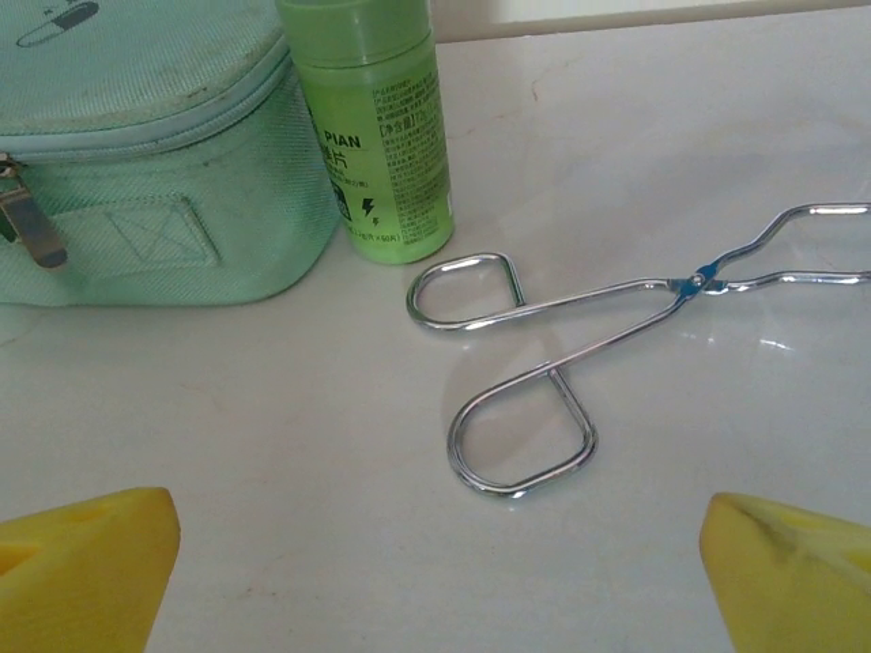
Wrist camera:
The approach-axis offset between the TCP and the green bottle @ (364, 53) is 11.5 centimeters.
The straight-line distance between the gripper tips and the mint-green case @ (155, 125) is 14.6 centimeters.
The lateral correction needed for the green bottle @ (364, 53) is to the left.
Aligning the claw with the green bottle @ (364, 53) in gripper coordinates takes 2.4 centimeters left and 7.4 centimeters up.
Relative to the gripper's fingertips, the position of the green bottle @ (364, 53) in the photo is higher.
